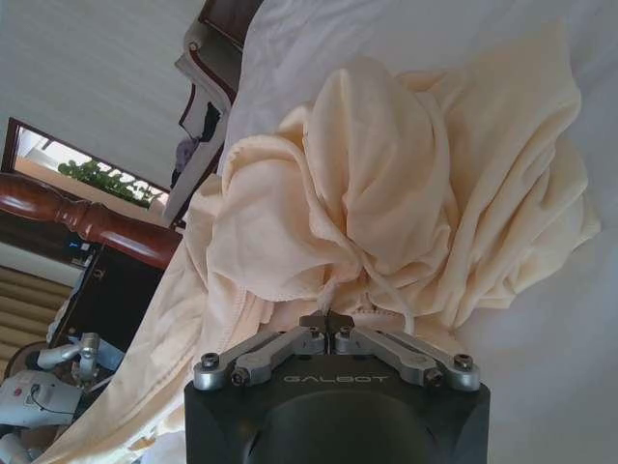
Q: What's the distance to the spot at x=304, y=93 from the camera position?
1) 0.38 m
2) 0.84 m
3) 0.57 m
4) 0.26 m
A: 3
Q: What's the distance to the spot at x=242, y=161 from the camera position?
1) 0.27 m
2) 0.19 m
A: 1
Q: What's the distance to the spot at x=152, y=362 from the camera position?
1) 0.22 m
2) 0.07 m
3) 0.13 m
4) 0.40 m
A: 4
